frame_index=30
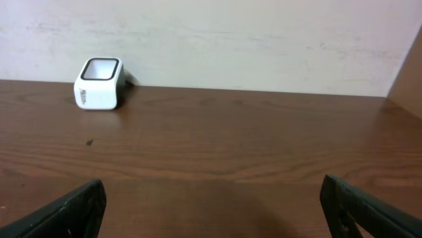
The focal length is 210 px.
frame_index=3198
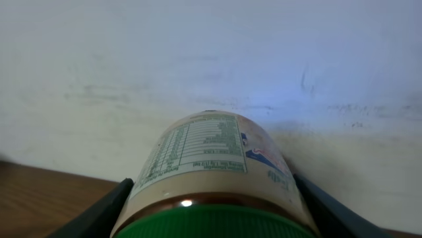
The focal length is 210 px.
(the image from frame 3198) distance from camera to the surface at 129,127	236 millimetres
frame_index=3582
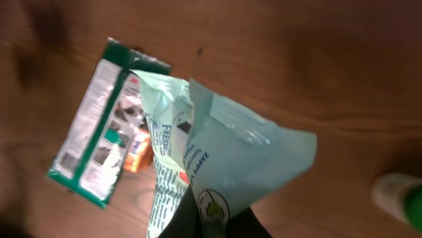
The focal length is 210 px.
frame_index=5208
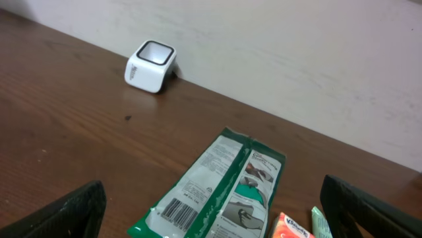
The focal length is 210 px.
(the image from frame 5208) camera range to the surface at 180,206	263 millimetres
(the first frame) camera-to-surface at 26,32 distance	526 millimetres
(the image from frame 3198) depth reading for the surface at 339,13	126 millimetres
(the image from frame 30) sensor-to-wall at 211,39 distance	539 millimetres
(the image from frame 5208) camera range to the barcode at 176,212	255 millimetres
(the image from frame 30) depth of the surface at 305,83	599 millimetres
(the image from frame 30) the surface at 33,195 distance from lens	281 millimetres
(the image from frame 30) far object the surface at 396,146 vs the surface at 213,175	The surface at 396,146
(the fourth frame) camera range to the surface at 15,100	345 millimetres
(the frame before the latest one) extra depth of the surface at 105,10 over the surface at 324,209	69 millimetres
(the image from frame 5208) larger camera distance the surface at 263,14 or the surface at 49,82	The surface at 263,14
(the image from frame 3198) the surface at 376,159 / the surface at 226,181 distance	173 millimetres
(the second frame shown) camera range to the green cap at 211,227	53 millimetres
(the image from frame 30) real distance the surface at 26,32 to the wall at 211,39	459 millimetres
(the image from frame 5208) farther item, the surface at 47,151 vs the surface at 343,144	The surface at 343,144
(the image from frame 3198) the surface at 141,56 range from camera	180 millimetres
